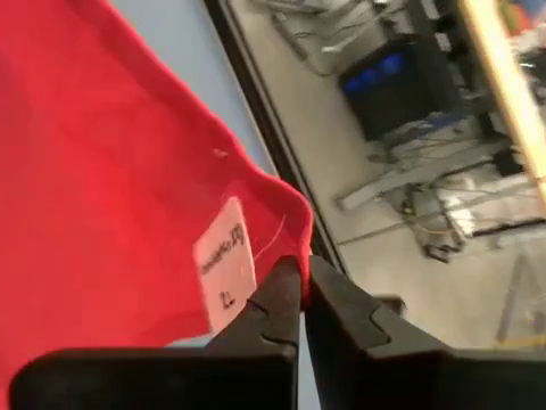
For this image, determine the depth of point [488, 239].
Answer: I'd estimate 8.8 ft.
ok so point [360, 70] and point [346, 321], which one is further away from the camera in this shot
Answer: Farther: point [360, 70]
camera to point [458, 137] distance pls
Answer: 7.8 ft.
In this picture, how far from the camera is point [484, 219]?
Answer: I'd estimate 9.1 ft.
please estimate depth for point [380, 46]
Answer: 7.8 ft from the camera.
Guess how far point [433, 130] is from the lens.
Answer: I'd say 7.5 ft.
